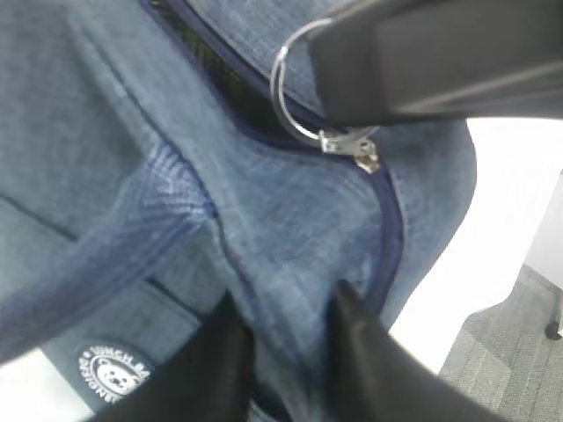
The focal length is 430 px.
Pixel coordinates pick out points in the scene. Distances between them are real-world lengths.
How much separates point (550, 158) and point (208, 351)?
0.52m

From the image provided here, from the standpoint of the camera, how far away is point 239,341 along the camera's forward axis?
0.09 metres

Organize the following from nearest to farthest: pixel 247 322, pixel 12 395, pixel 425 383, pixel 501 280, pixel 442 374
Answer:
pixel 425 383, pixel 247 322, pixel 12 395, pixel 501 280, pixel 442 374

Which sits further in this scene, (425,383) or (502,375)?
(502,375)

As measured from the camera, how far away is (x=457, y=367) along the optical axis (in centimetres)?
115.3

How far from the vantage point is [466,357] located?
3.862 ft

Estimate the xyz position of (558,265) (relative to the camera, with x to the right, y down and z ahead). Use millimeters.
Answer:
(789, 194, 1245)

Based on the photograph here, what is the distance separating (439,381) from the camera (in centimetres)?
7.3

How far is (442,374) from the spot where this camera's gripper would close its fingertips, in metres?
1.16

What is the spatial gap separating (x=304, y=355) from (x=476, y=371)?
1262 millimetres

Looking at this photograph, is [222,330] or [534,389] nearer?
[222,330]

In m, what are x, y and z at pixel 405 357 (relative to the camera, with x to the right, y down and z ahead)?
(0.023, 0.030, 0.081)

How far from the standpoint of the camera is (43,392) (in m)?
0.22

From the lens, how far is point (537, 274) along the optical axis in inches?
55.79

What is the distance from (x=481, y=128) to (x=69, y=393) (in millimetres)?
449

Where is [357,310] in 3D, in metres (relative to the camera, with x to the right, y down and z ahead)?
(0.017, 0.026, 0.099)

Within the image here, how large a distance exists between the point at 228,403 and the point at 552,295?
161.4 cm

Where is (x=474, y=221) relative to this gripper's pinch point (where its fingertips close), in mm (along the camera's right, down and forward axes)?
(171, -13, 273)

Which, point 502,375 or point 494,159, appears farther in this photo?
point 502,375

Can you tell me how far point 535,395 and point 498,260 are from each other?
1060mm

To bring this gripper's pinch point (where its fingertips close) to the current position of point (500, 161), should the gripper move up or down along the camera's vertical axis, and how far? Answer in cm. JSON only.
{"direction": "up", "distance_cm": 7.3}

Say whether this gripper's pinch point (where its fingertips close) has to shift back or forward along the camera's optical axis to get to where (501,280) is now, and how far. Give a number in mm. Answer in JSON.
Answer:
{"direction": "forward", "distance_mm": 243}

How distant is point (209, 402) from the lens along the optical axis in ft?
0.22

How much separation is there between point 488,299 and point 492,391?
38.73 inches

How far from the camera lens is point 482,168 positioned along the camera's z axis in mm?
438

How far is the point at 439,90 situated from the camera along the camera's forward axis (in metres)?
0.08

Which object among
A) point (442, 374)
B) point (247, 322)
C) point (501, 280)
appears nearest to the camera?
point (247, 322)
